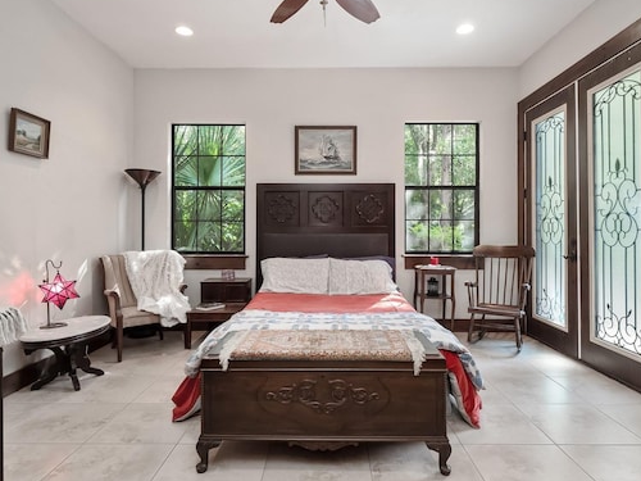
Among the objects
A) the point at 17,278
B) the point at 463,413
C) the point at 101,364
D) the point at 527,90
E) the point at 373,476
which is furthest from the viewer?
the point at 527,90

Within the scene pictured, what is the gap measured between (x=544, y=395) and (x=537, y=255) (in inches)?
76.4

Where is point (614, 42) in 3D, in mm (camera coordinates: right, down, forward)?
(2305, -1547, 3130)

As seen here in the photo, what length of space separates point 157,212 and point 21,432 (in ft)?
9.49

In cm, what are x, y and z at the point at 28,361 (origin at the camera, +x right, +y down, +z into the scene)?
(-232, 96, 336)

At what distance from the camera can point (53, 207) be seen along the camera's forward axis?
11.8 feet

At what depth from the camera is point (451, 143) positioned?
4948mm

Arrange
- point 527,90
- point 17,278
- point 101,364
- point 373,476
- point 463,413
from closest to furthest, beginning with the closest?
point 373,476 < point 463,413 < point 17,278 < point 101,364 < point 527,90

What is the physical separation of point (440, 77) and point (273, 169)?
227 centimetres

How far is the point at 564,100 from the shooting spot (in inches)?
151

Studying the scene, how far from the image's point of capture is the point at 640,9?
9.45 ft

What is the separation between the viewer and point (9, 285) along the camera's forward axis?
10.2 feet

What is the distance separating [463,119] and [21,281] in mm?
4666

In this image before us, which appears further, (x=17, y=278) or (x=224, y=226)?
(x=224, y=226)

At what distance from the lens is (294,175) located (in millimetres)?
4932

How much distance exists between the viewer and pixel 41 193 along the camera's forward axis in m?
3.45

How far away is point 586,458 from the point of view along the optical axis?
2.18 metres

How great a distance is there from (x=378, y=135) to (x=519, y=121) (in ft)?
5.42

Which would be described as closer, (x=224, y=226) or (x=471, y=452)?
(x=471, y=452)

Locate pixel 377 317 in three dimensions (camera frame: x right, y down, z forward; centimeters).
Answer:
(43, 58, 313)

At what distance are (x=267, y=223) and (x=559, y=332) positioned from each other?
3288 mm

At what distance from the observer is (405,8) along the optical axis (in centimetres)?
346

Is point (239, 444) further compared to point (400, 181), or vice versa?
point (400, 181)
